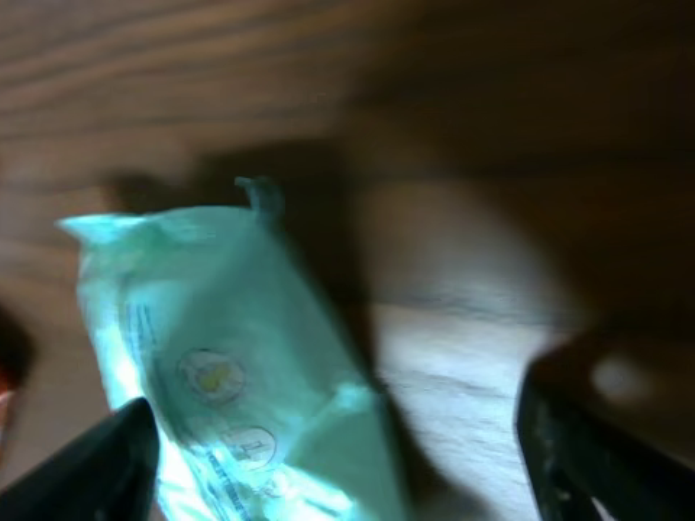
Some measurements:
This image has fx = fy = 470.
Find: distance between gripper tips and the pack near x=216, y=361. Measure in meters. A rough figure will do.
roughly 0.03 m

